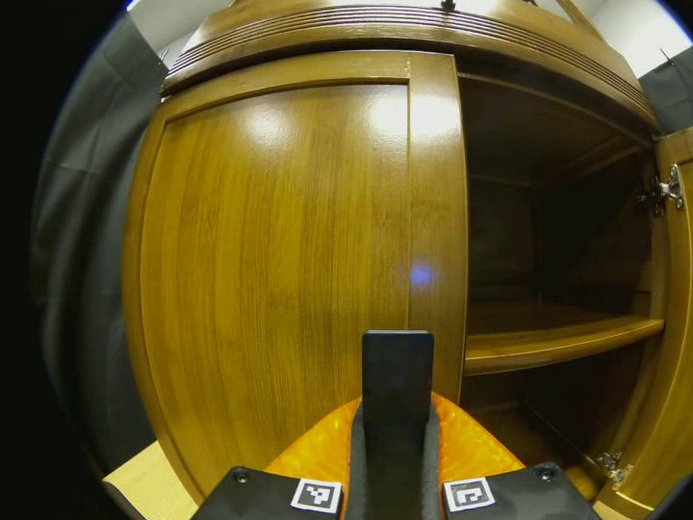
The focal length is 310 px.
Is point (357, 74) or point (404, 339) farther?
point (357, 74)

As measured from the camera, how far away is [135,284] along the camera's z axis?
0.660ft

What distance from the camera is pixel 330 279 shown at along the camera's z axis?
177mm

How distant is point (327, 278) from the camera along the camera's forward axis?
6.99 inches

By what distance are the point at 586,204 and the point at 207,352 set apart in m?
0.51

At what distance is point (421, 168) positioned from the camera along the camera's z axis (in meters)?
0.17

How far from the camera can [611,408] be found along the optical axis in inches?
9.24

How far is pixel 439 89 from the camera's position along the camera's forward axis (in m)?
0.17

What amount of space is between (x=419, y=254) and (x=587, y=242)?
1.218ft

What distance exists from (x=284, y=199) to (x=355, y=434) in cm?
14.9

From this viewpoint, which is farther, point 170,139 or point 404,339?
point 170,139

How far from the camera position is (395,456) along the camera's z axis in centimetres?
8.9

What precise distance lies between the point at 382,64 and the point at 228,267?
188 millimetres

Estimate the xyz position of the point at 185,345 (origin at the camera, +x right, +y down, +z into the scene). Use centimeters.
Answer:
(-11.7, 6.7, 19.0)

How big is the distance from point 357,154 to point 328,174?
23mm

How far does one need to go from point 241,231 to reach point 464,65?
0.21m

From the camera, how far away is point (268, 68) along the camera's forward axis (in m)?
0.19

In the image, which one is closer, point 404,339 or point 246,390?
point 404,339

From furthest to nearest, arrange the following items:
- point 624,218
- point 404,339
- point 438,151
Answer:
1. point 624,218
2. point 438,151
3. point 404,339

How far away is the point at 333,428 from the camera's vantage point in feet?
0.36

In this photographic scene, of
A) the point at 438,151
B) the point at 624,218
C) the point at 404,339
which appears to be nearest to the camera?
the point at 404,339

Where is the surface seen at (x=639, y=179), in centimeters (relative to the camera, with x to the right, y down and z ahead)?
(34.3, -11.4, 22.7)

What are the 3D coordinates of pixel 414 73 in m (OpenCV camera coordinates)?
(0.041, -0.147, 0.173)
